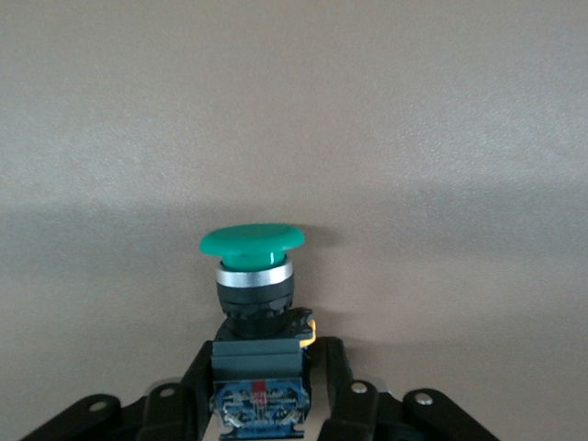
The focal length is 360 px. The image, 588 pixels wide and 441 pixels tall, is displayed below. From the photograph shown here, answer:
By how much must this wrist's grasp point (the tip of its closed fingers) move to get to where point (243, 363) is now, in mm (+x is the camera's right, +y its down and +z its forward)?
(-9, -12, -36)

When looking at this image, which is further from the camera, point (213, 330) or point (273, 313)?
point (213, 330)

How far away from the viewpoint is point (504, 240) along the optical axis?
147mm

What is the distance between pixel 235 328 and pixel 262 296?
17mm

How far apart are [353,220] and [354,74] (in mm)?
60

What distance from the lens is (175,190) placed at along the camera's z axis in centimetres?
15.2

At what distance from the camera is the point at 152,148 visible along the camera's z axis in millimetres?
151

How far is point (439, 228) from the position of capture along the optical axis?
14.8cm

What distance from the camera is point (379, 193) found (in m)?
0.148

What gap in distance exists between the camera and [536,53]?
0.141 metres

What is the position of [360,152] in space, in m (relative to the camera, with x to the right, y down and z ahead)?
(0.026, -0.030, 0.147)

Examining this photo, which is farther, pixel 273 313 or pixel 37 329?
pixel 37 329

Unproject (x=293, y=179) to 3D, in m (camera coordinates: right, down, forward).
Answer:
(-0.001, -0.019, 0.149)

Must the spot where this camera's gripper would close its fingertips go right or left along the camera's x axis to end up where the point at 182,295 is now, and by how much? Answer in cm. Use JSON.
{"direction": "left", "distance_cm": 4.0}

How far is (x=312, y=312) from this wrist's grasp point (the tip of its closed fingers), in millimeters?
33

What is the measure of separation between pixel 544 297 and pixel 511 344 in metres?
0.024

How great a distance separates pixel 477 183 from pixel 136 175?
143mm

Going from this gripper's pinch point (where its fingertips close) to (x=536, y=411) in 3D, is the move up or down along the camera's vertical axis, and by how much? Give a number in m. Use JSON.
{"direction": "down", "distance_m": 0.018}

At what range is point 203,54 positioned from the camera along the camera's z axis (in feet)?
0.480

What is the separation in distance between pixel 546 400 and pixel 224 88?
190 mm

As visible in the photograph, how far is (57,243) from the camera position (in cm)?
15.6

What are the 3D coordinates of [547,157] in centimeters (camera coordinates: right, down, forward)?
(10.2, -2.7, 14.4)

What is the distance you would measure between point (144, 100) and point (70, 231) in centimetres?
6.6

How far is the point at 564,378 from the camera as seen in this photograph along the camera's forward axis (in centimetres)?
15.1

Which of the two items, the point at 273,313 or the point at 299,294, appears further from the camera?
the point at 299,294
